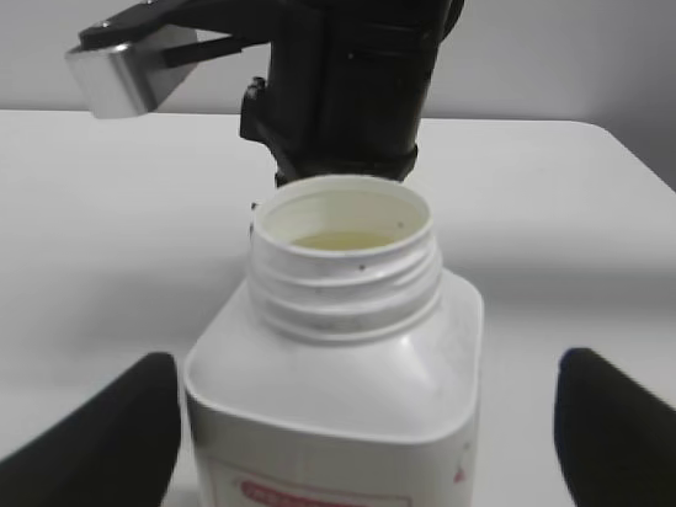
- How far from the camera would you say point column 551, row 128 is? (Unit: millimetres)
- Roughly 574 millimetres
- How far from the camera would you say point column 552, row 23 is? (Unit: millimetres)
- Roughly 531 millimetres
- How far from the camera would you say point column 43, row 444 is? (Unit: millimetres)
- Roughly 88 millimetres
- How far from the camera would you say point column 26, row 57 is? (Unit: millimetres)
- Roughly 570 millimetres
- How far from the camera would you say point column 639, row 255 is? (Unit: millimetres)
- Roughly 385 millimetres
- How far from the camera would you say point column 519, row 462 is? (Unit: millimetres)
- Roughly 256 millimetres
